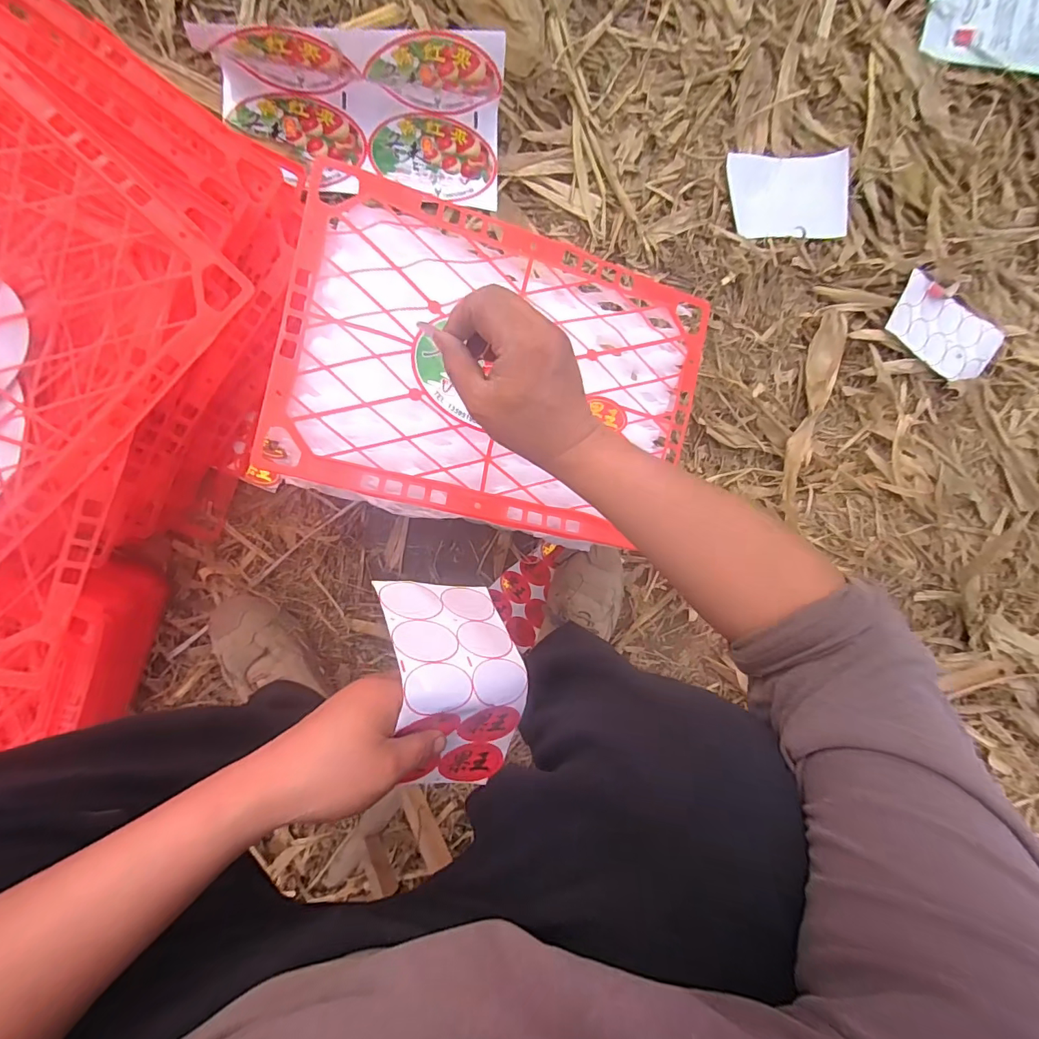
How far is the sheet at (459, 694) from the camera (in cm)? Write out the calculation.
Opposite edges: (439, 584), (472, 783)
Real span ≈ 17.1 cm
Apparent span = √((472 − 439)² + (783 − 584)²) = 202 px
Focal length ≈ 470 px
Depth = focal length × real span / apparent span = 470 × 17.1 / 202 = 39.8 cm
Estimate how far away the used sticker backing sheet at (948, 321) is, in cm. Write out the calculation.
Opposite edges: (900, 297), (989, 365)
Real span ≈ 17.9 cm
Apparent span = √((989 − 900)² + (365 − 297)²) = 112 px
Depth = focal length × real span / apparent span = 470 × 17.9 / 112 = 75.1 cm
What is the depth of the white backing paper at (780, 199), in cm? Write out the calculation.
Opposite edges: (729, 194), (849, 194)
Real span ≈ 17.9 cm
Apparent span = 849 − 729 = 120 px
Depth = focal length × real span / apparent span = 470 × 17.9 / 120 = 70.1 cm
